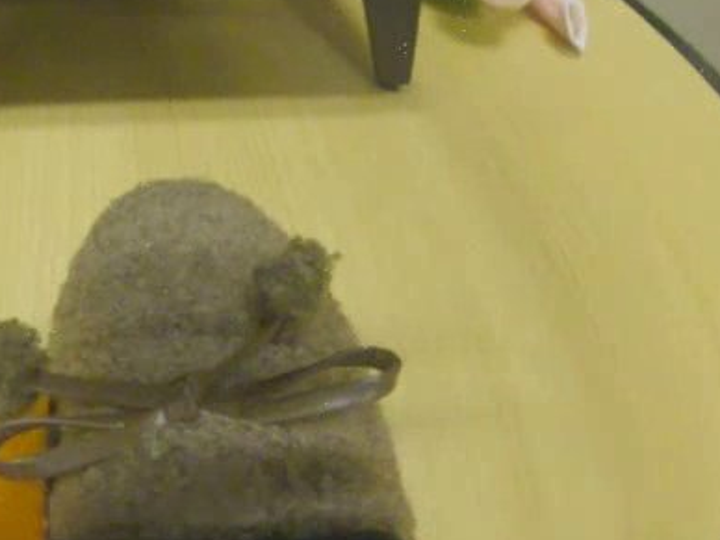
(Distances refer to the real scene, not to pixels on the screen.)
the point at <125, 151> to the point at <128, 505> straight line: 191 millimetres
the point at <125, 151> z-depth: 238 millimetres
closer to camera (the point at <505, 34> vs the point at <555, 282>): The point at <555, 282>
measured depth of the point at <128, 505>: 97 millimetres
